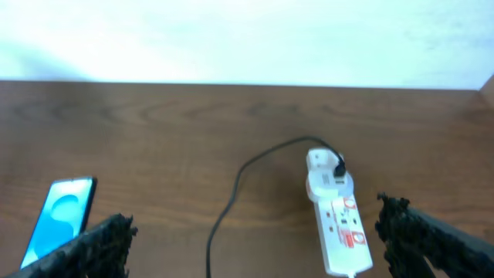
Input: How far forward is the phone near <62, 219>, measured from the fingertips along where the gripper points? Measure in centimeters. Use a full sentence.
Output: Along where the gripper points, the separation between its tips and the phone near <62, 219> is 23.4 cm.
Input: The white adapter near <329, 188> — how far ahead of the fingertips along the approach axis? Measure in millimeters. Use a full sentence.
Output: Measured along the approach axis, the fingertips are short of the white adapter near <329, 188> by 244 mm.
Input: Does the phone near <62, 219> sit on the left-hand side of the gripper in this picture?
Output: Yes.
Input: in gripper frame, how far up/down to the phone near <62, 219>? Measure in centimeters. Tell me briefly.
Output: You'd move 21.4 cm down.
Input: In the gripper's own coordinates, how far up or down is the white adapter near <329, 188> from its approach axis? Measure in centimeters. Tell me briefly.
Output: Move 15.7 cm down.
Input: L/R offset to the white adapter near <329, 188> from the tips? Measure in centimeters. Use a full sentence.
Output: For the fingers to line up with the white adapter near <329, 188>, the hand should shift 12.8 cm to the right.
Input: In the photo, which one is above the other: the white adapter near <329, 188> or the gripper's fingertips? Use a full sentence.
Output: In the photo, the white adapter near <329, 188> is above the gripper's fingertips.
